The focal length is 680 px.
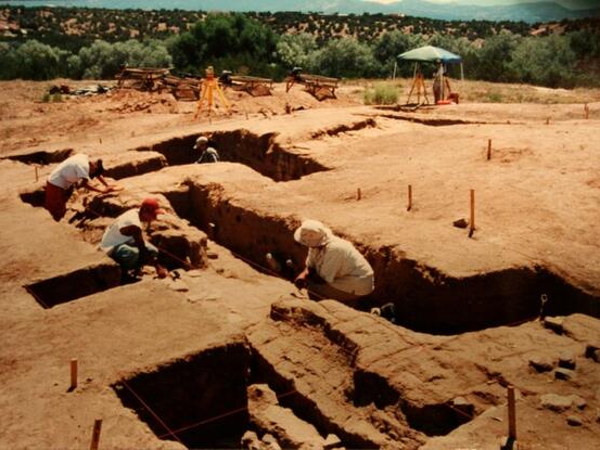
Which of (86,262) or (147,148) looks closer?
(86,262)

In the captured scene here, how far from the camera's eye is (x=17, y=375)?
5.25 m

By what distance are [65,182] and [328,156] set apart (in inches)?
212

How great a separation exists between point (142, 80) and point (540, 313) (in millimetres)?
22195

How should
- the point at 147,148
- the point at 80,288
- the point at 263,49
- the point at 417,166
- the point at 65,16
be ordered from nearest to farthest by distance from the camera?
the point at 80,288
the point at 417,166
the point at 147,148
the point at 263,49
the point at 65,16

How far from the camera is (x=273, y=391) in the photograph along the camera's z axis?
6.38 meters

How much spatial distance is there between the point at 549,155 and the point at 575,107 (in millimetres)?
7895

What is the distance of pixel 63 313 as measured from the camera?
6263 mm

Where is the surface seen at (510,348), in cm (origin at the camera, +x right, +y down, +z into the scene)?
(185, 109, 594)

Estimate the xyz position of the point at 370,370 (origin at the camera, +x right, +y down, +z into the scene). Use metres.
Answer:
(0.60, 1.24, 5.80)

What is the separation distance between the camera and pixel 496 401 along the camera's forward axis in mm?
5246

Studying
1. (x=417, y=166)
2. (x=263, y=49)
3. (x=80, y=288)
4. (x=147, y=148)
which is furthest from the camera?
(x=263, y=49)

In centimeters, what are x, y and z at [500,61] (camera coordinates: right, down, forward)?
(987, -805, 3329)

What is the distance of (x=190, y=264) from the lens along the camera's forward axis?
32.9 ft

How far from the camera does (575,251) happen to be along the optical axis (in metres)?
7.87

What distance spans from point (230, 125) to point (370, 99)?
720 cm

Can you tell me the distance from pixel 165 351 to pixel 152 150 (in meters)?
11.3

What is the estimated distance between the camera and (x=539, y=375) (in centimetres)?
538

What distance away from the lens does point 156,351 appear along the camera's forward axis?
217 inches

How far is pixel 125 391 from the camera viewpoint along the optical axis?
510 centimetres

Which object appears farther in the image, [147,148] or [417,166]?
[147,148]

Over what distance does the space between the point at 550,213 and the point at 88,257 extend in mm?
5927

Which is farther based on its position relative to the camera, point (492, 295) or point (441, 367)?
point (492, 295)
